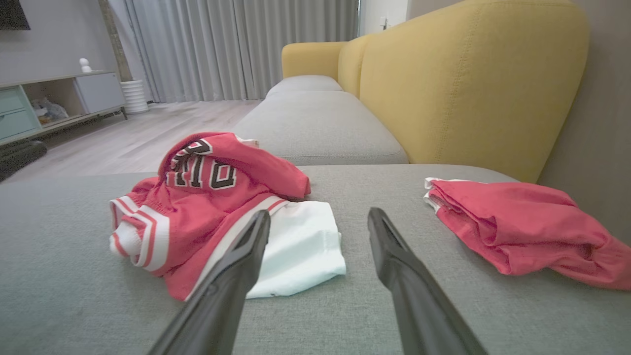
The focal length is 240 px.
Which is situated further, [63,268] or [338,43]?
[338,43]

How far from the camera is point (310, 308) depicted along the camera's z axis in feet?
0.64

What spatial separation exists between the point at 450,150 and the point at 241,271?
24.37 inches

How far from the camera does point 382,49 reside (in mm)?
1029

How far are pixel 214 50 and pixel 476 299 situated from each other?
395.5 centimetres

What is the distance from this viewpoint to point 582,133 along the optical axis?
1.671 feet

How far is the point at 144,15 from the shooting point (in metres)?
3.00

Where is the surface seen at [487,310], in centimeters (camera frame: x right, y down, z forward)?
(13.9, 9.2, 19.3)

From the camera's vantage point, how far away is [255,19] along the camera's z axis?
3.06 metres

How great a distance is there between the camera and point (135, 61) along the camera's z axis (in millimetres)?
3086

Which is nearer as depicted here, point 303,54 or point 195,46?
point 303,54

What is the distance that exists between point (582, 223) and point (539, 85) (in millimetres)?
443

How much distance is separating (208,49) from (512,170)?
378.5 cm

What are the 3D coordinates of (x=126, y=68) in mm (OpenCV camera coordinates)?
(-2205, -1510, 2747)

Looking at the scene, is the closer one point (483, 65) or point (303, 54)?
point (483, 65)

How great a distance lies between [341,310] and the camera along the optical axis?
194 millimetres

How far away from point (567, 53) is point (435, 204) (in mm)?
489

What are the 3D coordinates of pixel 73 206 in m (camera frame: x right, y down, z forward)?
(-0.343, 0.013, 0.331)

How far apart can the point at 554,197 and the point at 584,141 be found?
0.41 meters

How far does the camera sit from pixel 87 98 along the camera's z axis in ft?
6.91

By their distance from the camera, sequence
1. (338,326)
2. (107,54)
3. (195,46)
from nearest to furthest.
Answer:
(338,326) < (107,54) < (195,46)

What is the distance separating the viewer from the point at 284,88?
180.3 cm

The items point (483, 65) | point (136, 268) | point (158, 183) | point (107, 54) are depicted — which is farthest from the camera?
point (107, 54)
